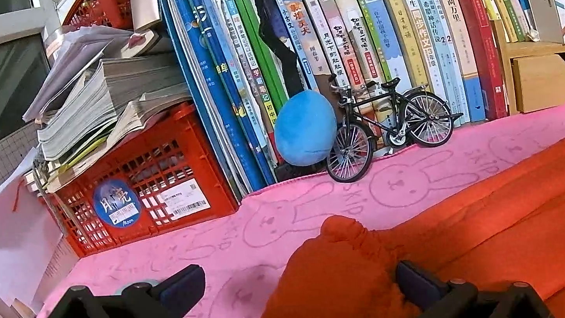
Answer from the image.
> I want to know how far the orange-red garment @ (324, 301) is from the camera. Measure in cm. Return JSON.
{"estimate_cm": 11.0}
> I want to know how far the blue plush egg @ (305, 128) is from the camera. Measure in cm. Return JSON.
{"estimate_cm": 27.8}
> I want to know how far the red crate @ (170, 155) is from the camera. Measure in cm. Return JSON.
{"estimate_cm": 31.7}
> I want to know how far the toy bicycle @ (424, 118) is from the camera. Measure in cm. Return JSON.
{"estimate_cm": 30.5}
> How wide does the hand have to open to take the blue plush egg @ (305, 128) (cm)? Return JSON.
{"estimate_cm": 6.2}
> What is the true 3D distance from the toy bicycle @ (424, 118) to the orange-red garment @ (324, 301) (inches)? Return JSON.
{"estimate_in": 10.6}
